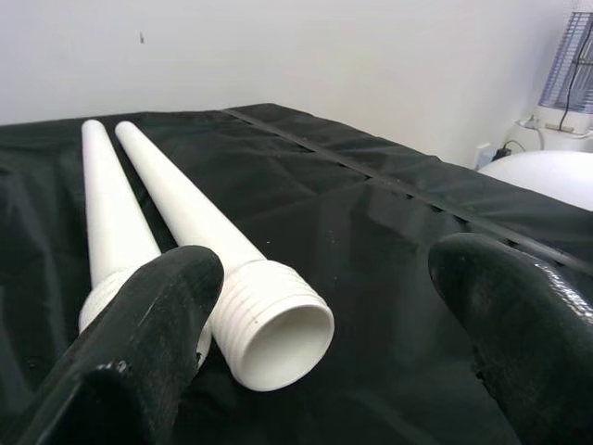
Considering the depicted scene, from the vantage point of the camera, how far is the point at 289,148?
0.475m

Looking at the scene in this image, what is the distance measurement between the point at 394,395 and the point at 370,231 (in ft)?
0.466

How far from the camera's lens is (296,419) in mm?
146

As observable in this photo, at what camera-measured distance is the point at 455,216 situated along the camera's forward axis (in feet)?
0.983

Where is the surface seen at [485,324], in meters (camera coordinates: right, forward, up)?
(0.040, 0.078, -0.022)

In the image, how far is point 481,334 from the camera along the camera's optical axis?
8.0 centimetres

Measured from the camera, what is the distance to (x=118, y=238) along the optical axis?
0.598 ft

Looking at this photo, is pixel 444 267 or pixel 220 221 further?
pixel 220 221

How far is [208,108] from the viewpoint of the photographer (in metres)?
0.556

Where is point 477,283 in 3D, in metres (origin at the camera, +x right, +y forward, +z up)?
(0.039, 0.081, -0.014)

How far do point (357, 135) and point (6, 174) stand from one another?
41.6 cm

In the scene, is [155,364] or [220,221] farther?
[220,221]

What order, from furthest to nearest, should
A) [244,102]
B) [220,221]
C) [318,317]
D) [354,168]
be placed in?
[244,102], [354,168], [220,221], [318,317]

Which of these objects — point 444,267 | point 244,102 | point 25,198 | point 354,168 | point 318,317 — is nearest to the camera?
point 444,267

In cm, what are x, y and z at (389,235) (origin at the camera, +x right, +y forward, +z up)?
(6.8, 27.1, -1.2)

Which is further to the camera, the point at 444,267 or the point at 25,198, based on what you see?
the point at 25,198

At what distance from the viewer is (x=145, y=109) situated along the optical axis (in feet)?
1.655

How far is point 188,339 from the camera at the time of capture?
0.251 feet

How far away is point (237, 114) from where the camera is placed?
0.586 m

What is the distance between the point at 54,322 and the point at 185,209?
8.7 centimetres

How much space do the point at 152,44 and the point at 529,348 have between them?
53.9 cm

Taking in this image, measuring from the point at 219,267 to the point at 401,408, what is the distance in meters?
0.100
